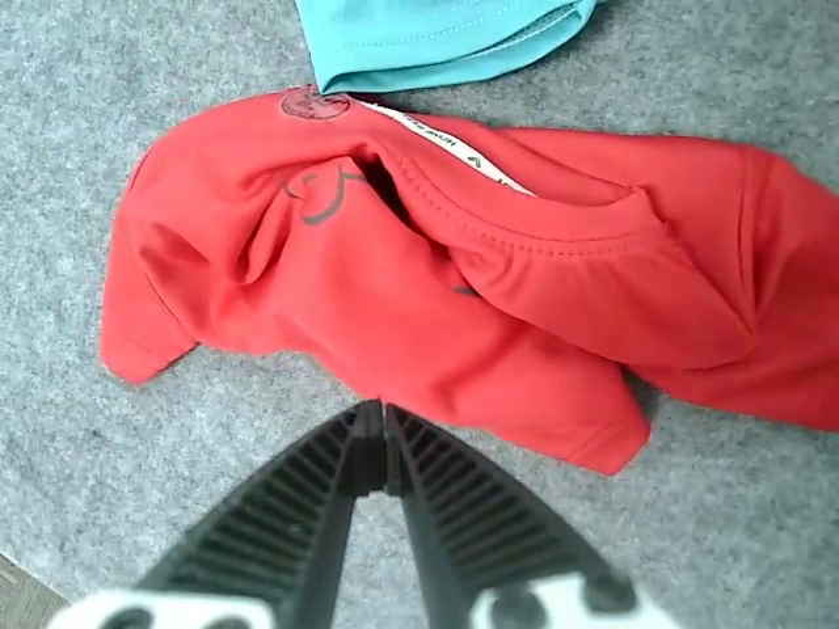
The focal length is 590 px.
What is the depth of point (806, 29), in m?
0.21
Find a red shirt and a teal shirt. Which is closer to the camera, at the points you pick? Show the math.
Red shirt: pixel (498, 302), depth ≈ 19.2 cm
Teal shirt: pixel (431, 33), depth ≈ 21.2 cm
Depths: 19.2 < 21.2
Answer: red shirt
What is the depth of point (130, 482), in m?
0.26
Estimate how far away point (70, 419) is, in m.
0.27
